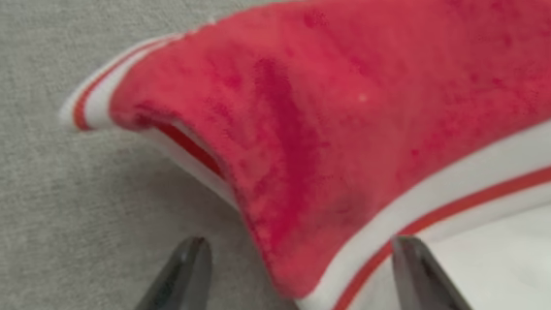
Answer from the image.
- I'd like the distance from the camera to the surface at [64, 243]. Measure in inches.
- Approx. 4.7 inches
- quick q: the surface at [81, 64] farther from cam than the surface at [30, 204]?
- Yes
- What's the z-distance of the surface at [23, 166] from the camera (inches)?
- Approx. 5.2 inches
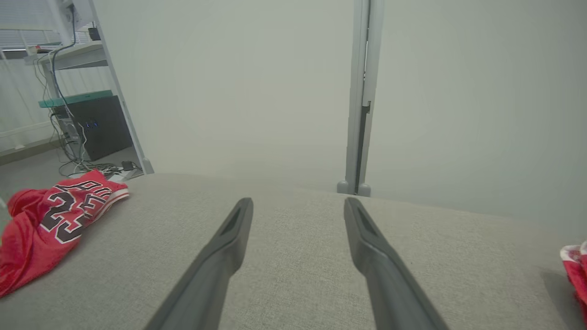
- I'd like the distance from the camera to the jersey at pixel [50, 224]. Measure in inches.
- Approx. 13.7 inches
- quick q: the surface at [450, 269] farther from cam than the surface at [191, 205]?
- No
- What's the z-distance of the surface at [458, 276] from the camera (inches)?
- Approx. 10.3 inches
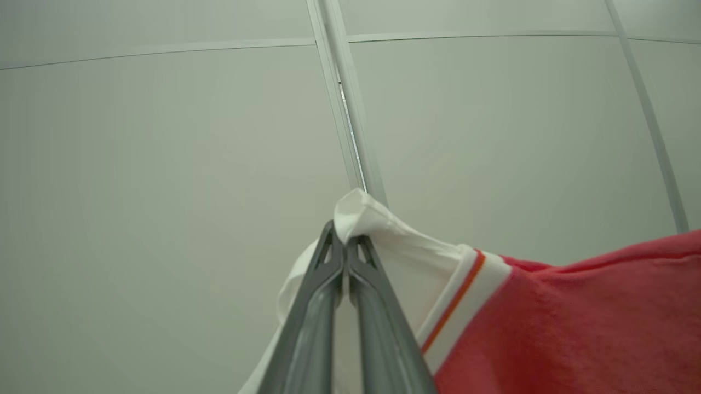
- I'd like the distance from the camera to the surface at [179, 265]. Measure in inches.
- Approx. 19.0 inches
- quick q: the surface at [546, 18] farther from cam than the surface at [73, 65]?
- Yes
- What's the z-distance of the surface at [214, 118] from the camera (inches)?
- Approx. 20.7 inches
